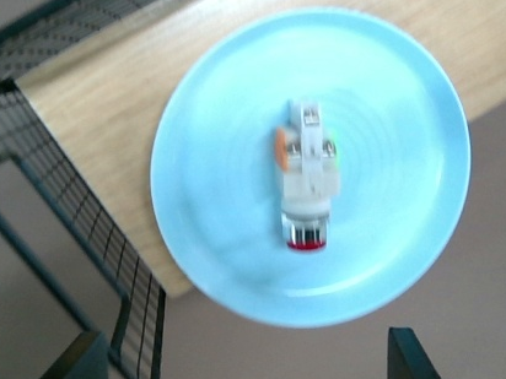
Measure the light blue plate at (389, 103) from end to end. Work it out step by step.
Real size ≈ 18.9 cm
Edges: (164, 241), (455, 95)
Apparent size = √((455 - 164)² + (241 - 95)²) = 326 px
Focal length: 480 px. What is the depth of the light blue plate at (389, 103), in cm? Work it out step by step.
Distance = focal length × real size / apparent size = 480 × 18.9 / 326 = 27.8 cm
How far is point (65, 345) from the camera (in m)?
0.454
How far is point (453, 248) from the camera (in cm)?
51.7
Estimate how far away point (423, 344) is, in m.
0.532
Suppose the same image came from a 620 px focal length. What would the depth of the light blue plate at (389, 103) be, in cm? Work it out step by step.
Distance = focal length × real size / apparent size = 620 × 18.9 / 326 = 35.9 cm
